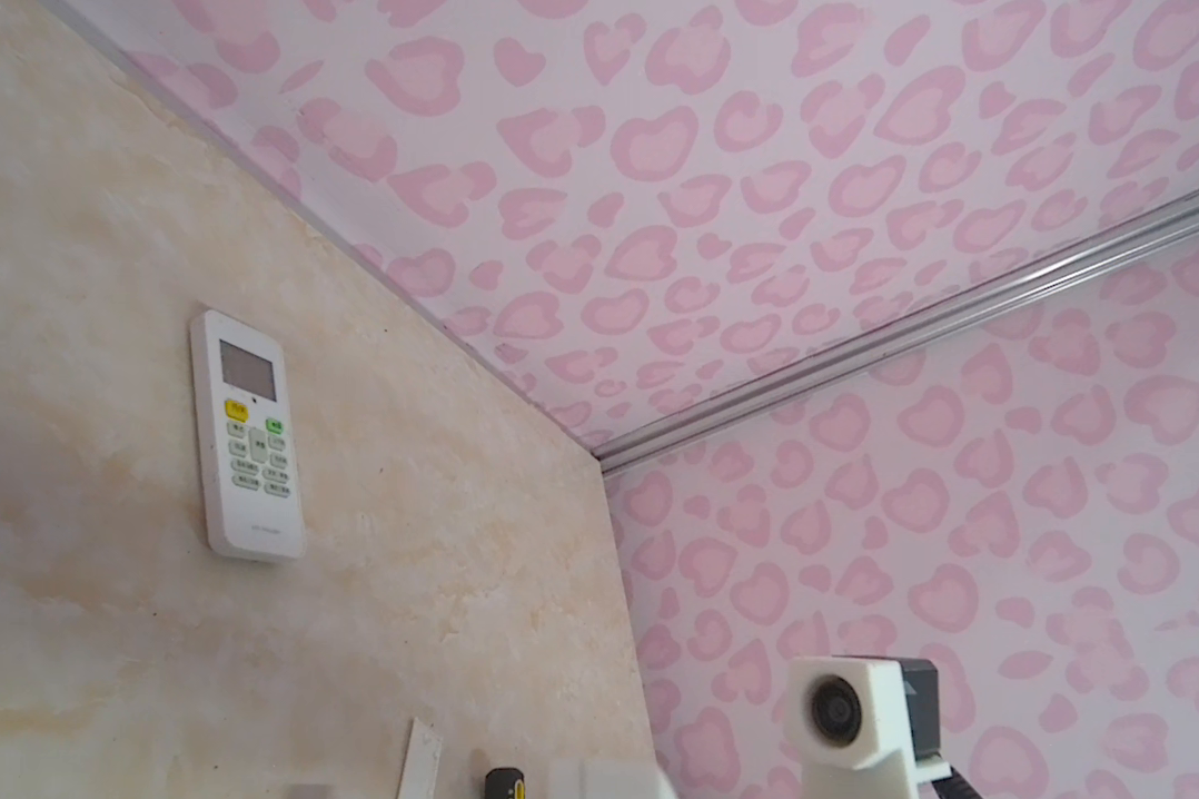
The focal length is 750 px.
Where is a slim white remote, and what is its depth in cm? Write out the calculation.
Pixel: (241, 417)
Opposite edges: (232, 319), (259, 559)
Size in pixels = √((259 − 232)² + (559 − 319)²) = 242 px
True size ≈ 13.3 cm
Depth = focal length × true size ÷ size in pixels = 750 × 13.3 ÷ 242 = 41.2 cm
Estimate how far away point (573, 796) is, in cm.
8.3
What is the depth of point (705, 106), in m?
0.590
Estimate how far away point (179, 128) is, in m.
0.459
